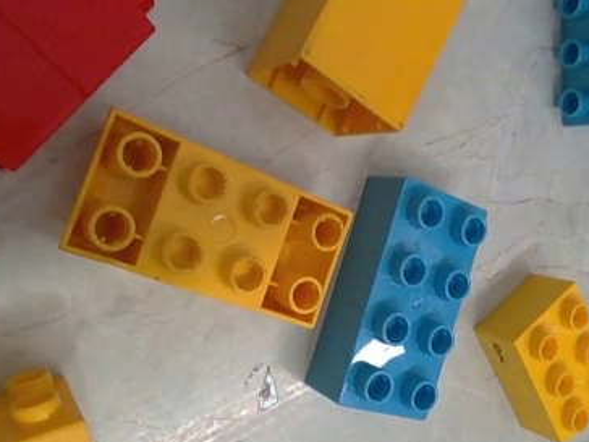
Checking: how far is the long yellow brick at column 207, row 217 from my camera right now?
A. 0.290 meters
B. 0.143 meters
B
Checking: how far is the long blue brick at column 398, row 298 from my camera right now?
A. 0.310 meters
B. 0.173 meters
B
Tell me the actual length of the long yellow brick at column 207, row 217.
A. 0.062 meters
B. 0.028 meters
A
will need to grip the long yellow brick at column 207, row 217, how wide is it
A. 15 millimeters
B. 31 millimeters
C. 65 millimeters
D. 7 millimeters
B
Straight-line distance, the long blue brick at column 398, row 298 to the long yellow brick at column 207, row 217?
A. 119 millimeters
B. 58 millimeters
B
